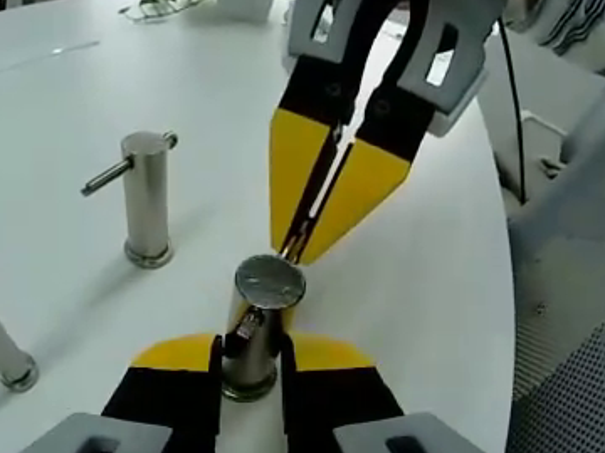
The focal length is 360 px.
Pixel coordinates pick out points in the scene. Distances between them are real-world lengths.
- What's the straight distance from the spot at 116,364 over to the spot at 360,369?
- Around 95 mm, point to point.
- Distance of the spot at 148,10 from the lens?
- The camera is 602 mm from the spot at 148,10.
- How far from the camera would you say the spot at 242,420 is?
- It's roughly 123 mm from the lens.
